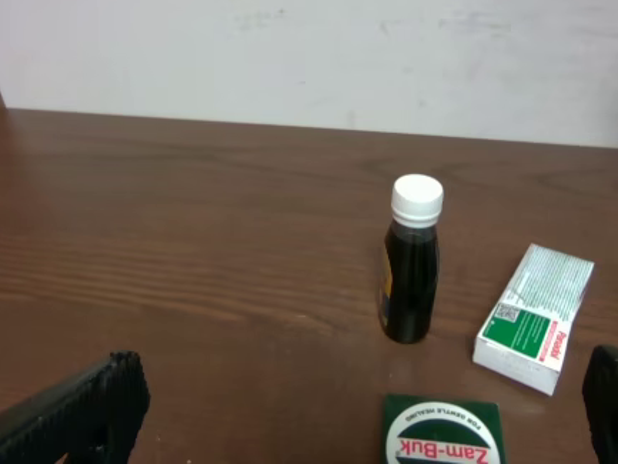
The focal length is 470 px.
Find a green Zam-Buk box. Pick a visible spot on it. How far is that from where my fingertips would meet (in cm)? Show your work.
Where the fingertips would meet: at (349, 372), depth ≈ 9.5 cm
Green Zam-Buk box: at (438, 430), depth ≈ 23.6 cm
Ahead = object depth - fingertip depth = 23.6 - 9.5 = 14.1 cm
Right of the fingertips ≈ 4.4 cm
Down from the fingertips ≈ 8.0 cm
Total distance = √(ahead² + right² + down²) = √(14.1² + 4.4² + 8.0²) = 16.8 cm
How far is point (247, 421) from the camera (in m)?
0.263
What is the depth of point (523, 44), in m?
0.538
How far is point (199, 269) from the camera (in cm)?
37.5
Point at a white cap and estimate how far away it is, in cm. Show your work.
Position in the image: (416, 190)
Edge pixels: (417, 174), (417, 227)
Span in the image = 227 - 174 = 53 px
True span ≈ 3.2 cm
Distance from the camera = focal length × true span / span in the image = 470 × 3.2 / 53 = 28.4 cm
